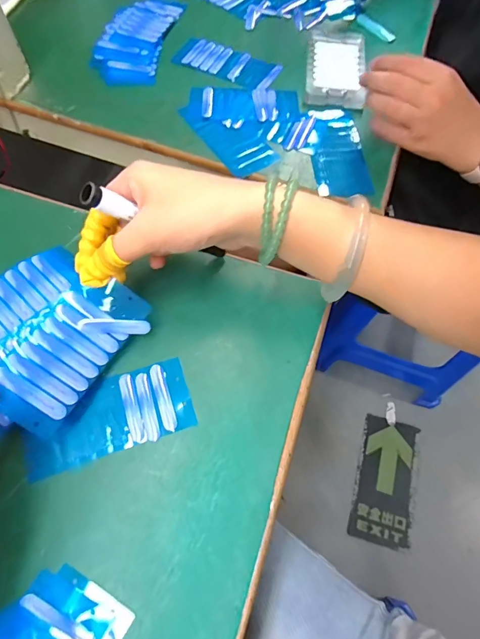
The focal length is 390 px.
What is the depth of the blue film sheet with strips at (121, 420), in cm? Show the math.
Edge pixels: (25, 446), (188, 390)
True span ≈ 12.6 cm
Span in the image = √((188 − 25)² + (446 − 390)²) = 172 px
Depth = focal length × true span / span in the image = 390 × 12.6 / 172 = 28.6 cm
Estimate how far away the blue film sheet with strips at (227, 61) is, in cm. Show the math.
Edge pixels: (181, 47), (273, 81)
True span ≈ 11.5 cm
Span in the image = √((273 − 181)² + (81 − 47)²) = 98 px
Depth = focal length × true span / span in the image = 390 × 11.5 / 98 = 45.8 cm
